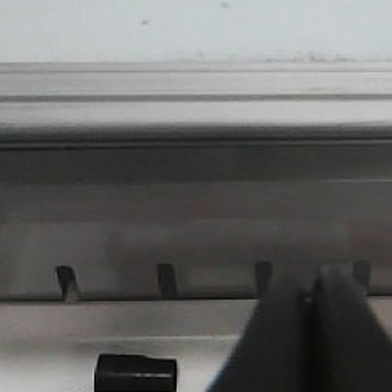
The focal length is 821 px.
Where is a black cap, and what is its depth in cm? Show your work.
Location: (139, 372)
Opposite edges: (94, 373), (177, 373)
Size in the image = 177 − 94 = 83 px
Actual size ≈ 3.2 cm
Depth = focal length × actual size / size in the image = 821 × 3.2 / 83 = 31.7 cm
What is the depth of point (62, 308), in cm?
34.9
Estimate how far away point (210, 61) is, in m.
0.225
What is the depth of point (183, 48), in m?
0.226
